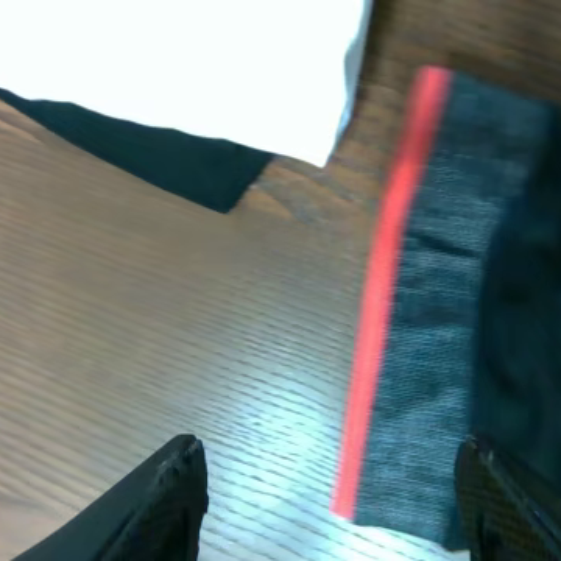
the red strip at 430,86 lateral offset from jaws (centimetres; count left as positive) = -4
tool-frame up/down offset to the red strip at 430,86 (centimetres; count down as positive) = -5
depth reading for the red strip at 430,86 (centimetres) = 22
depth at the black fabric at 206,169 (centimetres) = 24
